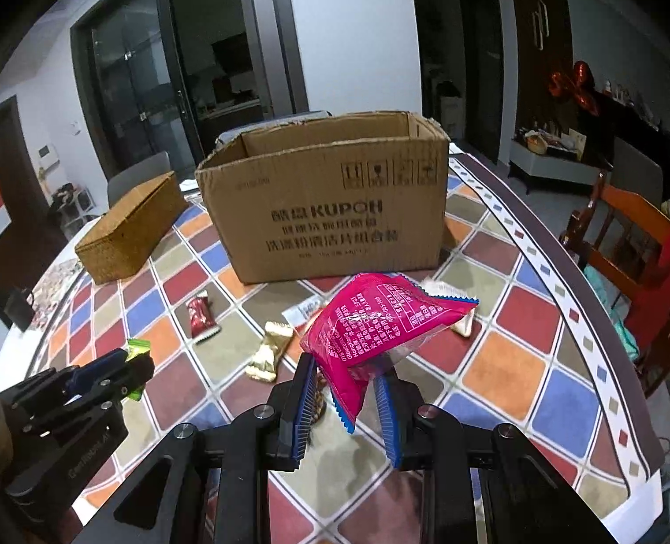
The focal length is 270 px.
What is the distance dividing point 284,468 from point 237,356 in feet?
0.667

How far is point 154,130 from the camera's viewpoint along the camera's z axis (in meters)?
1.328

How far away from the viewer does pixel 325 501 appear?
139 millimetres

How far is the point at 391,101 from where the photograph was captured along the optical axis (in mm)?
1190

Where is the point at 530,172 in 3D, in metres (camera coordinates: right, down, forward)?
(1.562, -0.831, 1.676)

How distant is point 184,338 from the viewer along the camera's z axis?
26.8 cm

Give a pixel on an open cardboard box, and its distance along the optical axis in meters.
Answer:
(327, 213), 0.245 meters

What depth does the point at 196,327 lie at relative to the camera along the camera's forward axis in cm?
26.0

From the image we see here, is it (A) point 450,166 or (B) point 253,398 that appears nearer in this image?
(B) point 253,398

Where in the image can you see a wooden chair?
[627,244]

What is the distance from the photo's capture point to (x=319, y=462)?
16.3cm

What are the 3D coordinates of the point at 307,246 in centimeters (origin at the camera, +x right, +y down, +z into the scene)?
(-2.8, -2.5, 27.3)

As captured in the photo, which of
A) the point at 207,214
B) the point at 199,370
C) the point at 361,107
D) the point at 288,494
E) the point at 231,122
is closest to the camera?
the point at 288,494

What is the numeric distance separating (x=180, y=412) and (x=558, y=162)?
2611 millimetres

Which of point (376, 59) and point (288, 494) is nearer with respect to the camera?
point (288, 494)

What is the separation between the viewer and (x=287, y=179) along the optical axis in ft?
0.726

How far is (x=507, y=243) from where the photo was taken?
1.018 feet

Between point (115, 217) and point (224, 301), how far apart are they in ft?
1.092

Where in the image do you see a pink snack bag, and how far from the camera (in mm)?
(376,332), 91 mm

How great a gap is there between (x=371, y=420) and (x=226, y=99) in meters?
4.062
